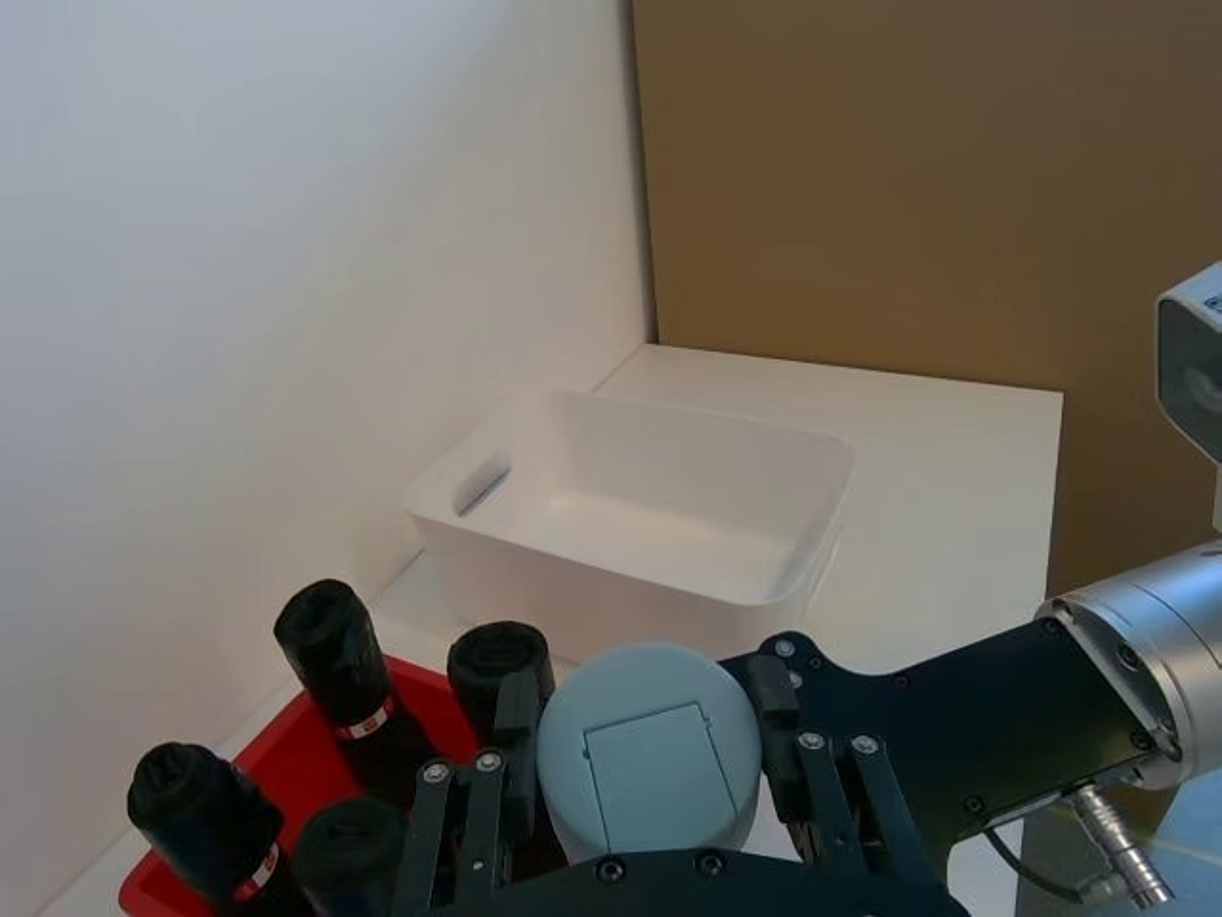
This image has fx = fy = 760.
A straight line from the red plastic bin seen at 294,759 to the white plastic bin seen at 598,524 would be 31 cm long.
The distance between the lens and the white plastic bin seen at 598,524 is 68 cm.
